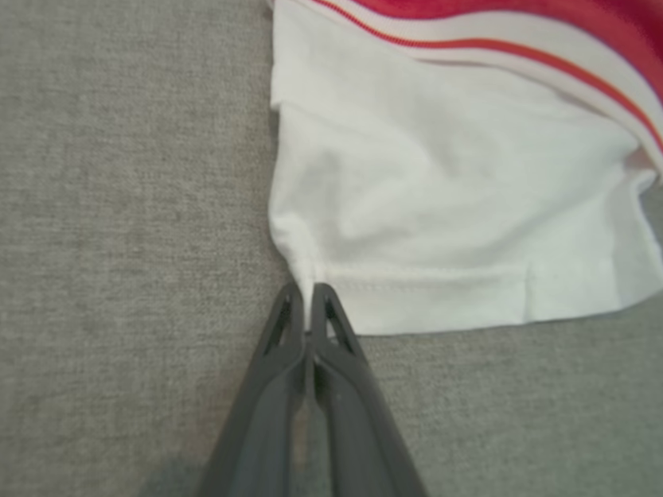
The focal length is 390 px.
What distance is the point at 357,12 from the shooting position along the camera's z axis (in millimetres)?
136

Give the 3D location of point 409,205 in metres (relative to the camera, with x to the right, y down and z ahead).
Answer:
(0.021, -0.012, 0.109)

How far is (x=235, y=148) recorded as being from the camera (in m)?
0.112

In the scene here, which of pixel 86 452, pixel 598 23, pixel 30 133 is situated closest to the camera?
pixel 86 452

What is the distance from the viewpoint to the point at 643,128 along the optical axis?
12.7 centimetres

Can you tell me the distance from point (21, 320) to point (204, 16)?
0.110 m

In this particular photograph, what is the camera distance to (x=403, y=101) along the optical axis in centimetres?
12.2

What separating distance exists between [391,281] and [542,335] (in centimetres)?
5.0

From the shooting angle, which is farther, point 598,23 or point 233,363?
point 598,23

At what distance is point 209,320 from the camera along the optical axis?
0.301ft

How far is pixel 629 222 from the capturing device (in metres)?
0.132

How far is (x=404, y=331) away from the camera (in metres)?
0.106

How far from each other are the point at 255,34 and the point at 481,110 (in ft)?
0.258

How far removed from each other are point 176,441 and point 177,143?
0.251 feet

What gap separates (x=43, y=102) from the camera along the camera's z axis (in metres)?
0.102

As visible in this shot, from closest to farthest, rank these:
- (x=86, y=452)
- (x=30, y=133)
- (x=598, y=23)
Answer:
(x=86, y=452)
(x=30, y=133)
(x=598, y=23)

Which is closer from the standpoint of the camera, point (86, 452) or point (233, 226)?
point (86, 452)

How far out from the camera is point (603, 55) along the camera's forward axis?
12.4cm

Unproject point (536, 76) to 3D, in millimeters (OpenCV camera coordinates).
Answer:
(64, -54, 125)

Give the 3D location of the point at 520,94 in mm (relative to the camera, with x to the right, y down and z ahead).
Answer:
(59, -48, 126)

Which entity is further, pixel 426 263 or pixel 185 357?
pixel 426 263

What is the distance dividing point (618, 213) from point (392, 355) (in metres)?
0.094

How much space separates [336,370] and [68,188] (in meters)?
0.079
